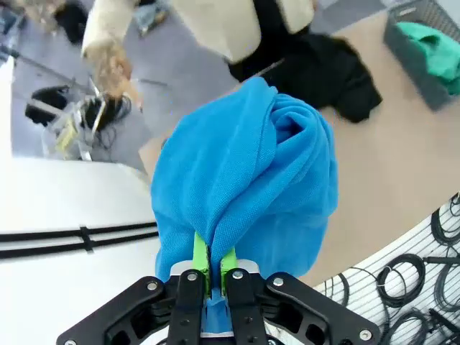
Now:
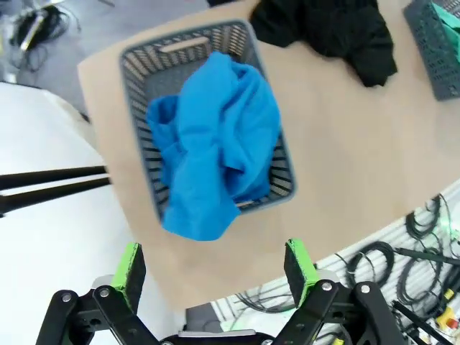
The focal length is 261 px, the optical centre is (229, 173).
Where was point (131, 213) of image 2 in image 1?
hidden
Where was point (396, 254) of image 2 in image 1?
[426, 264]
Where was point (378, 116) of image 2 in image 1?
[372, 144]
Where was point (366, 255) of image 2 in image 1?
[395, 268]
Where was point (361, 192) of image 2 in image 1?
[368, 213]
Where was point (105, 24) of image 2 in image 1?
[161, 102]
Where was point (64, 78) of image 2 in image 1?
[135, 152]
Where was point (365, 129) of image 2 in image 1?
[361, 159]
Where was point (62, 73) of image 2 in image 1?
[132, 148]
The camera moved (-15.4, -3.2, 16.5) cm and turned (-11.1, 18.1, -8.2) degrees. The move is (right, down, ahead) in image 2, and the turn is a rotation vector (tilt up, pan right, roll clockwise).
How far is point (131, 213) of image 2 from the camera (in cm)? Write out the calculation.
Match in image 1: hidden, so can't triangulate
Depth by eye: about 50.8 cm
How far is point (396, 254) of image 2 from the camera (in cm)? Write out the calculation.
Match in image 1: (426, 264)
Lens distortion: too large to triangulate
Depth by eye: about 69.1 cm
